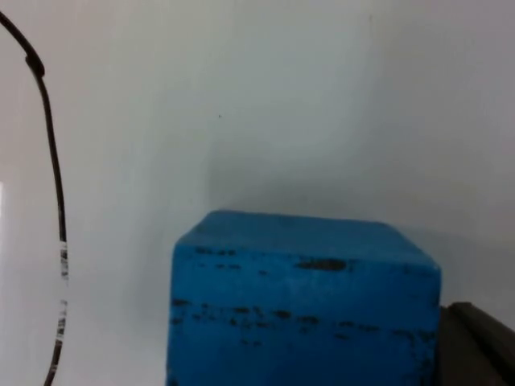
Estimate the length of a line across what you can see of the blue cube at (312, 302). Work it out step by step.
True size ~ 5.1 cm
Endpoints: (170, 297), (438, 307)
Size in pixels = sqrt((438 - 170)**2 + (307 - 297)**2) = 268 px
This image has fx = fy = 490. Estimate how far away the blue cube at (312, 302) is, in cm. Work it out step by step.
Distance from the camera = focal length * true size / size in pixels = 490 * 5.1 / 268 = 9.3 cm
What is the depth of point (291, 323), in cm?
9.5
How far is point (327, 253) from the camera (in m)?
0.096
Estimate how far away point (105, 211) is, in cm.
14.9
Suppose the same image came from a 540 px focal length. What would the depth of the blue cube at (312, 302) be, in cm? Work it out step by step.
Distance from the camera = focal length * true size / size in pixels = 540 * 5.1 / 268 = 10.3 cm
